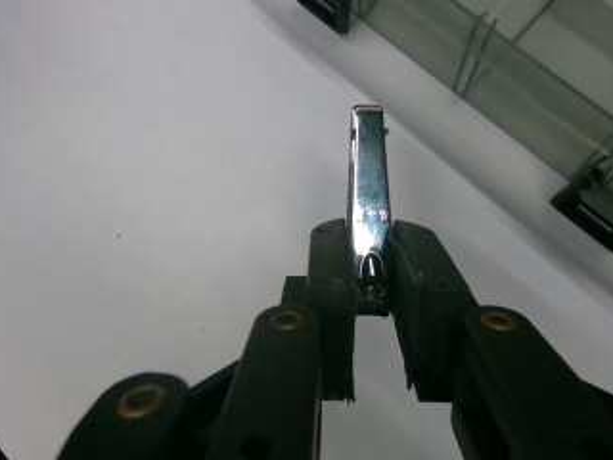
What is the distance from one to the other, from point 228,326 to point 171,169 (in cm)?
6.2

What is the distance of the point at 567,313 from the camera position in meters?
0.13

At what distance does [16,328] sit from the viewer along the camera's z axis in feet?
0.52

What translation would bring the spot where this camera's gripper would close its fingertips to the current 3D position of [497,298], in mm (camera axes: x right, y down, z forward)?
(45, 16, 19)

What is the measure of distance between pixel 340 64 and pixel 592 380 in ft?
0.44

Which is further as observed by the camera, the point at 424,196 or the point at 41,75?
the point at 41,75

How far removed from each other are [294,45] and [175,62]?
0.155ft

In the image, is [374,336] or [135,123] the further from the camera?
[135,123]

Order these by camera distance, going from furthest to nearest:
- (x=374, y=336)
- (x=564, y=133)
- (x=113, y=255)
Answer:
1. (x=113, y=255)
2. (x=374, y=336)
3. (x=564, y=133)

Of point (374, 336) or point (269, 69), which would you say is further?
point (269, 69)

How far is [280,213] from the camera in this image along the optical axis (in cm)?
14.8

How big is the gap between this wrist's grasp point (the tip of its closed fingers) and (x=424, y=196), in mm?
41

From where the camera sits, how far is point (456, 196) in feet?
0.45

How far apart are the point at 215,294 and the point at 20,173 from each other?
94 mm

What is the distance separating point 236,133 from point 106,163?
52 mm

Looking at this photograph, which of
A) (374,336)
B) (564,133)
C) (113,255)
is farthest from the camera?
(113,255)

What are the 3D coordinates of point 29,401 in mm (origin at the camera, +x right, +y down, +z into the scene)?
(-97, 61, 153)

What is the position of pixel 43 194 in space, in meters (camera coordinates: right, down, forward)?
(-0.100, -0.014, 0.166)

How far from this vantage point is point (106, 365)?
0.15 metres

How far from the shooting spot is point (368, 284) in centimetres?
8.8

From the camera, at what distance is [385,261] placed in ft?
0.29

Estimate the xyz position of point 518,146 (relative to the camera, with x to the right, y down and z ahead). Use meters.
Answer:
(0.072, -0.028, 0.136)

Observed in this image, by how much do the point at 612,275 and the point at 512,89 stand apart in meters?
0.07

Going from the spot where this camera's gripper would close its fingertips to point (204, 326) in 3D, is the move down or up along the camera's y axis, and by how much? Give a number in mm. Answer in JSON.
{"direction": "down", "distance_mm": 27}

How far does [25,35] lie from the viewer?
0.589 feet

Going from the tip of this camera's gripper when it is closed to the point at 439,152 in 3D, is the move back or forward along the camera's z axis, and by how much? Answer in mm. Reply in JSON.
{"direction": "forward", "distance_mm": 30}

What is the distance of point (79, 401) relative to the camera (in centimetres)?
15.0
